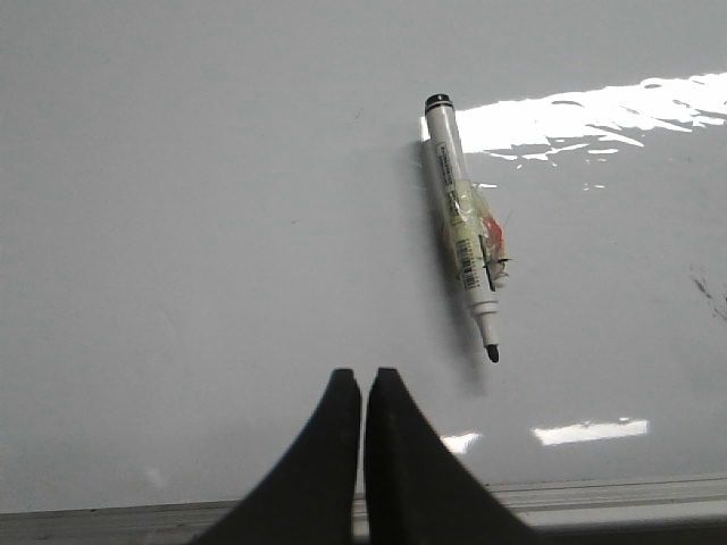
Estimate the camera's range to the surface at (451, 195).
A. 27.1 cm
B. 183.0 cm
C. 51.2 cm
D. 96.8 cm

A.

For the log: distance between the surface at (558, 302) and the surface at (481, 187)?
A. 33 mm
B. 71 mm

B.

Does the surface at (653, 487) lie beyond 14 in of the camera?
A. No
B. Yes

A.

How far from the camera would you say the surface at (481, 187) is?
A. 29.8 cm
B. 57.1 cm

A.

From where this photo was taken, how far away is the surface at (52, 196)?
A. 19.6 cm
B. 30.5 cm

B.

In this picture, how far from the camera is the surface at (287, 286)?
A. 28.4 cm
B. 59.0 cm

A.

